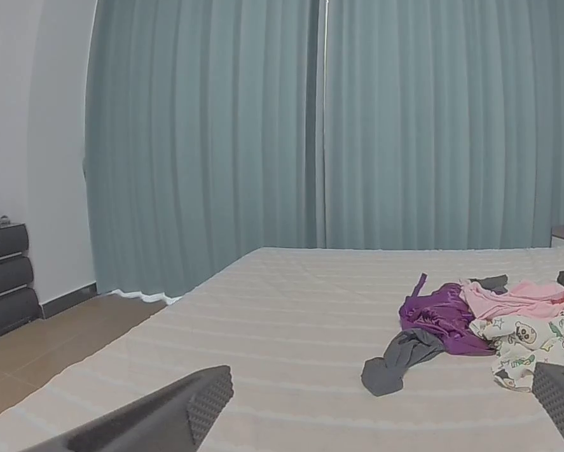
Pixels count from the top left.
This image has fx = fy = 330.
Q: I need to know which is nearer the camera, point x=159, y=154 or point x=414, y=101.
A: Point x=414, y=101 sits closer.
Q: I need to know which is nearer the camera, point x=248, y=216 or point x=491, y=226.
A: Point x=491, y=226 sits closer.
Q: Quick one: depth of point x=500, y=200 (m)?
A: It's 1.52 m away.
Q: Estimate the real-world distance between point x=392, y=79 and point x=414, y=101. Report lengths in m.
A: Approximately 0.17 m.
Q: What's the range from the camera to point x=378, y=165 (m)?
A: 1.68 m or so.
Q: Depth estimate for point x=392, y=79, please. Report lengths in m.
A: About 1.59 m from the camera.
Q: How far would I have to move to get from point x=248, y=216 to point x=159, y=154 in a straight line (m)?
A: ~0.68 m
